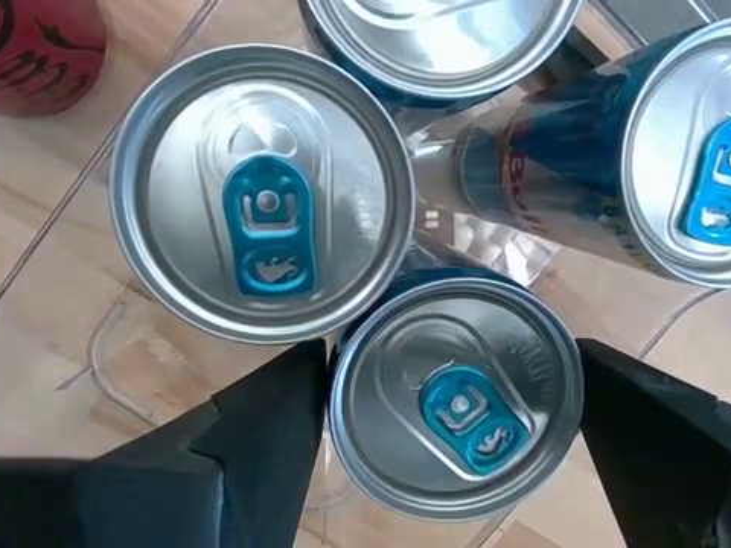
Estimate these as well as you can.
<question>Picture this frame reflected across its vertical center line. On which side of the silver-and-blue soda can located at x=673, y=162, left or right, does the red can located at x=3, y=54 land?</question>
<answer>right</answer>
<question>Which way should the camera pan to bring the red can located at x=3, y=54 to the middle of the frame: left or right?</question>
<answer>left</answer>
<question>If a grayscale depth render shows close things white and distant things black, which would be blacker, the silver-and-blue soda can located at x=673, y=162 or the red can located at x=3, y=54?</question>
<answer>the red can</answer>
